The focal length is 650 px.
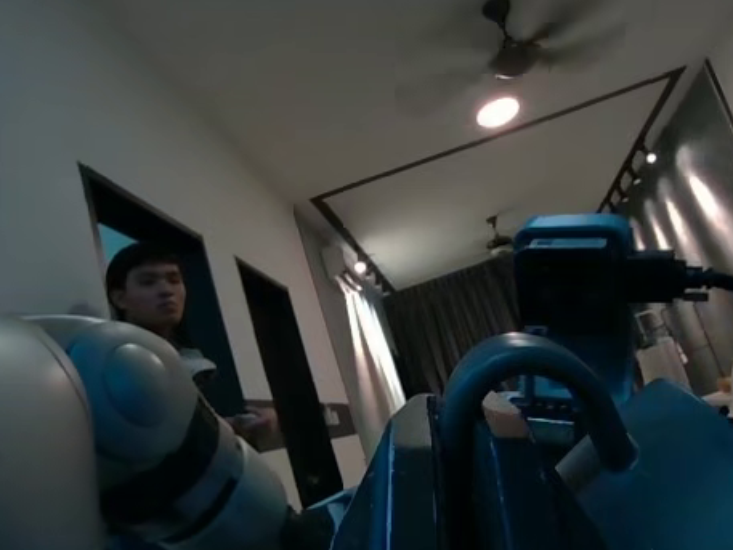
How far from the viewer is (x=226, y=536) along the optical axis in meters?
0.320

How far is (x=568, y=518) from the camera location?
72 millimetres

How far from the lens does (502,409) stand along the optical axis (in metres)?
0.088

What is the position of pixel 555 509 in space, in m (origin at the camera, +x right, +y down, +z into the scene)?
(0.022, 0.027, 0.072)

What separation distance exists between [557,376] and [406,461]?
2.7 centimetres

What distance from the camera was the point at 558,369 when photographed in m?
0.090

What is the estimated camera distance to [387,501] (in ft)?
0.243

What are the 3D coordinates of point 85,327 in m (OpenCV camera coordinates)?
(-0.122, 0.023, 0.287)

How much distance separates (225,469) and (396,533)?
0.888 feet

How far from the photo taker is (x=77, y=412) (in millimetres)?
229

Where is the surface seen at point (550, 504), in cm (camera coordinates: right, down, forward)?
(2.1, 2.6, 7.2)

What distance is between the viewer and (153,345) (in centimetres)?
29.9

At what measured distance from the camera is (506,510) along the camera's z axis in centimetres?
7.1

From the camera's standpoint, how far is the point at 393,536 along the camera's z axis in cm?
7.0
